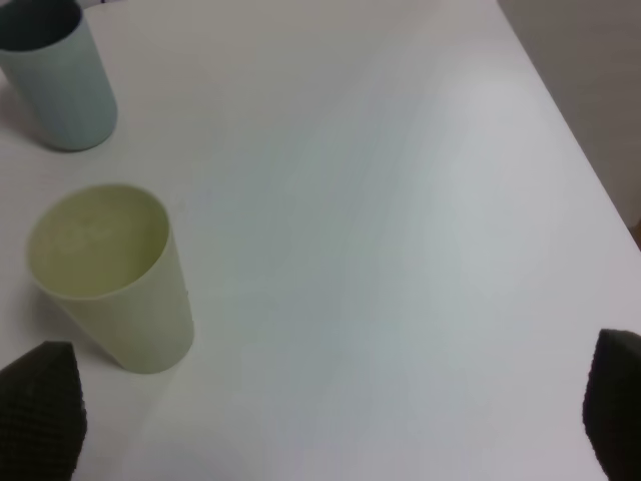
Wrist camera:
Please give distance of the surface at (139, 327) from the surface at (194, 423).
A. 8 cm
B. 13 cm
A.
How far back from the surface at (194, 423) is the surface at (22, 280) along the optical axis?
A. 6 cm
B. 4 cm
A.
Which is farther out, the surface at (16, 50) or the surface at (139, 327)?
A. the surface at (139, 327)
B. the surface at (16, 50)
B.
